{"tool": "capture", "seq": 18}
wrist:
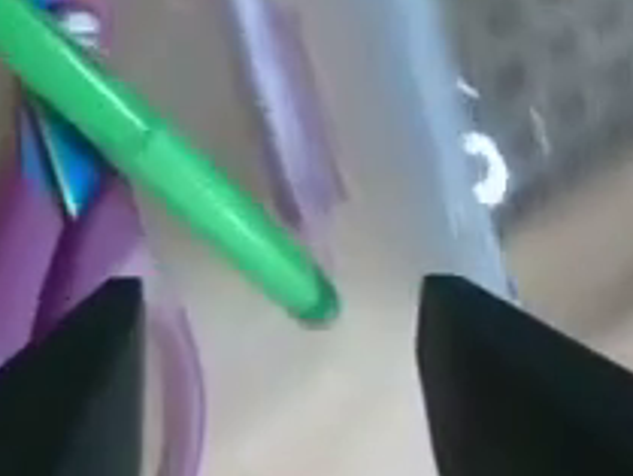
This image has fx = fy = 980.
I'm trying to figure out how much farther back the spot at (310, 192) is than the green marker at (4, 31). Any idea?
7.1 cm
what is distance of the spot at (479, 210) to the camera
25.0 cm
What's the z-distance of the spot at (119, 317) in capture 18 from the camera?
9.2 cm
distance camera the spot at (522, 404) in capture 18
8.6 cm
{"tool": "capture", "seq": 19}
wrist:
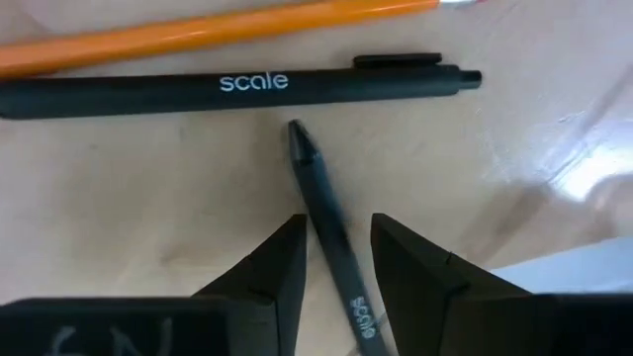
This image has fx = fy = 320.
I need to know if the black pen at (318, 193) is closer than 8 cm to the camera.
no
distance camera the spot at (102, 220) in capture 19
9.8 cm
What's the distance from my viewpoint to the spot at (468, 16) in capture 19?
10.6 cm
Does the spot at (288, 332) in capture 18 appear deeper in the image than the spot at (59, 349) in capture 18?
yes
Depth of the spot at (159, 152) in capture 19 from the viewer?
9.6 cm
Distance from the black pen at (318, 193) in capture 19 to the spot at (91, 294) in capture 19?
8.0 cm
